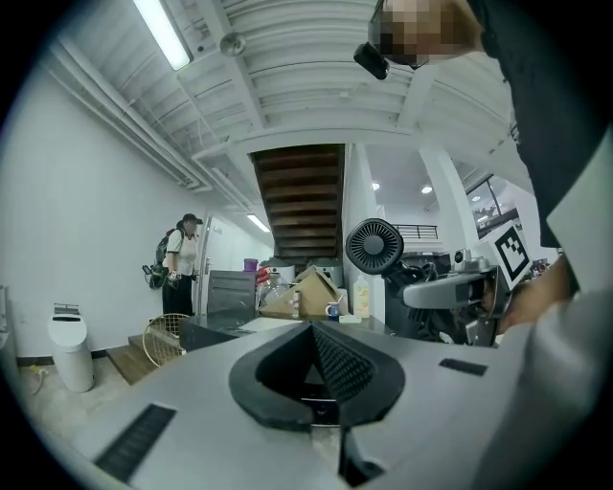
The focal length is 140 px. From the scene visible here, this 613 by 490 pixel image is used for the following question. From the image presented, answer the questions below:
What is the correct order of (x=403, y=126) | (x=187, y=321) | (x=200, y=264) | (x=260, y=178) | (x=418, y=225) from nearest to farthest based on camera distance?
(x=187, y=321), (x=403, y=126), (x=260, y=178), (x=200, y=264), (x=418, y=225)

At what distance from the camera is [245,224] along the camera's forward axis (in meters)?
4.136

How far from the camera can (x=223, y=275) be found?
1195 mm

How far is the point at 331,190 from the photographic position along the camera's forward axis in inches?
84.91

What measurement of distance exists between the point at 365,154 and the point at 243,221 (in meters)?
3.678

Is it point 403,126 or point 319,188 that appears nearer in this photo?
point 403,126

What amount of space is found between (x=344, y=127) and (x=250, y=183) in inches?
68.87

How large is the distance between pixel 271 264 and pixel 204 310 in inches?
72.44

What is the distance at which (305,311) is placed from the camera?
0.937 metres

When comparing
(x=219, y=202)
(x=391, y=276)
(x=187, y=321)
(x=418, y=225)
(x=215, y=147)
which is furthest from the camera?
(x=418, y=225)

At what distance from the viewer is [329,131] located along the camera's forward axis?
1.379m

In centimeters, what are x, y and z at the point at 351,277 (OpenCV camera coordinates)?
(63.9, 47.5, 209.6)

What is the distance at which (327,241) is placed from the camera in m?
2.957

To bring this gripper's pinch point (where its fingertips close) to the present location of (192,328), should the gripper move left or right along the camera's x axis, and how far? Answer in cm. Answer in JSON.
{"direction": "left", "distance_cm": 55.4}

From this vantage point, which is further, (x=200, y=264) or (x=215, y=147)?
(x=200, y=264)

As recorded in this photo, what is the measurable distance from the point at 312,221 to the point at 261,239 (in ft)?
10.061

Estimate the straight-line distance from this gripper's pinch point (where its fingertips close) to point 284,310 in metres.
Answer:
0.952

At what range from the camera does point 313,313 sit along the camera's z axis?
92.6 centimetres

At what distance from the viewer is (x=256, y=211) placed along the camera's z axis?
3.495 metres

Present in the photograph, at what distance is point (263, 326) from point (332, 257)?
2.584m

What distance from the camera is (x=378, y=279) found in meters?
1.130

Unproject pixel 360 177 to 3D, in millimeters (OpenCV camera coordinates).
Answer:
(574, -766, 1484)

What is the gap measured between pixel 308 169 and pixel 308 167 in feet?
0.167

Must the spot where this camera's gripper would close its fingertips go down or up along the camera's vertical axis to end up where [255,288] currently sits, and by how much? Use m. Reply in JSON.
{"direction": "down", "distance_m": 0.305}

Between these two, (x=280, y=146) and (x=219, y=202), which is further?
(x=219, y=202)

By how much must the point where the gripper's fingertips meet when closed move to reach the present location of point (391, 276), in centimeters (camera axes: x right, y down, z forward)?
(9.8, -1.4, 6.1)

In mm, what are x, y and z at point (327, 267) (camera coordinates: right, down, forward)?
(250, 312, 2018)
